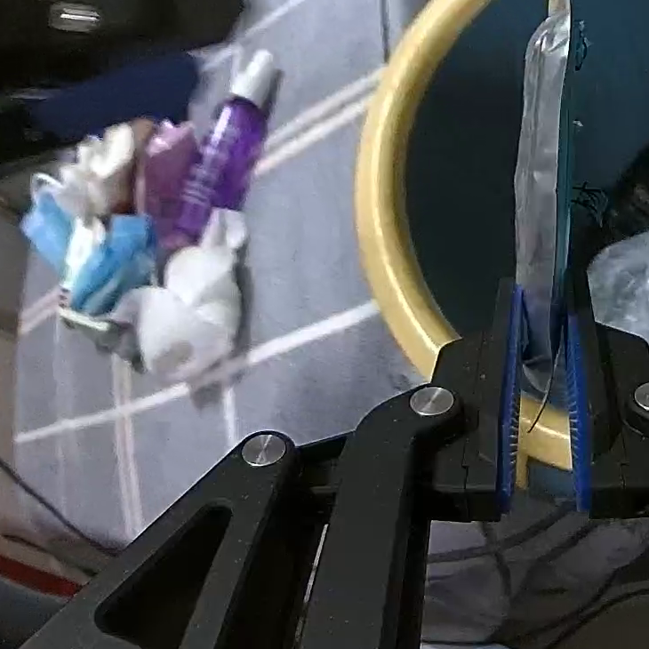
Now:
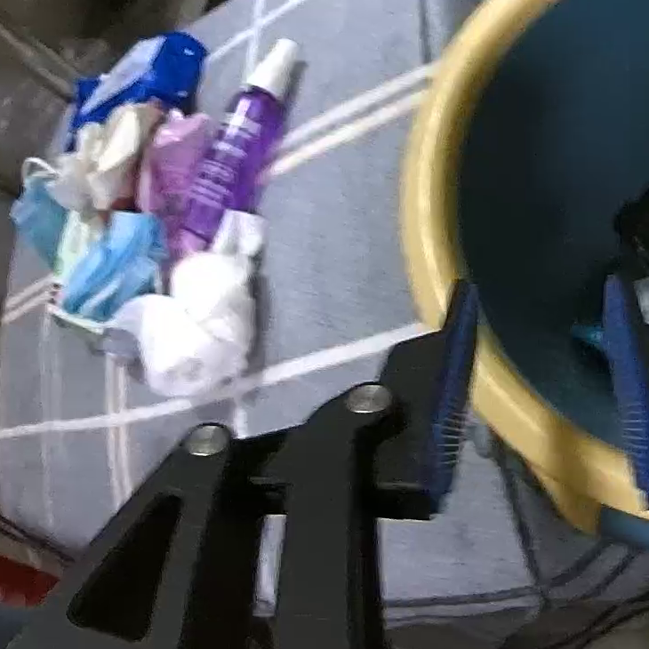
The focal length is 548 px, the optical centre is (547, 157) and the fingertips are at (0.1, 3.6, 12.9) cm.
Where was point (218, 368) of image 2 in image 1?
[207, 350]
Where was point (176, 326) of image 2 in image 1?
[169, 314]
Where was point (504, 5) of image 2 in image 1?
[447, 3]
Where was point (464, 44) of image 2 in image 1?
[410, 40]
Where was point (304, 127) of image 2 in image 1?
[281, 130]
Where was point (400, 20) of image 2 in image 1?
[365, 25]
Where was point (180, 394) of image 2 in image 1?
[175, 378]
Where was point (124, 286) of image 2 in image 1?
[123, 282]
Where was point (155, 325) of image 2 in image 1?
[150, 315]
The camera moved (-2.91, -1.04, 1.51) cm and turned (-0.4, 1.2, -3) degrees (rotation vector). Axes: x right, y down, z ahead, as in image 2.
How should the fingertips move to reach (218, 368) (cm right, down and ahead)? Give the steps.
Same point in image 1: (207, 350)
Lens distortion: too large to triangulate
Estimated depth ≈ 20.3 cm
Right of the camera ≈ -15.0 cm
Down from the camera ≈ 9.6 cm
From the fingertips = (right, down, depth) - fingertips = (-15.0, 9.6, 20.3) - (0.1, 3.6, 12.9) = (-15.1, 6.0, 7.4) cm
Between the fingers? no
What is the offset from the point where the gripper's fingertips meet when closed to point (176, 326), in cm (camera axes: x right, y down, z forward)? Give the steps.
Same point in image 1: (169, 314)
Lens distortion: too large to triangulate
Estimated depth ≈ 19.6 cm
Right of the camera ≈ -16.7 cm
Down from the camera ≈ 7.6 cm
From the fingertips = (right, down, depth) - fingertips = (-16.7, 7.6, 19.6) - (0.1, 3.6, 12.9) = (-16.8, 4.0, 6.7) cm
Between the fingers? no
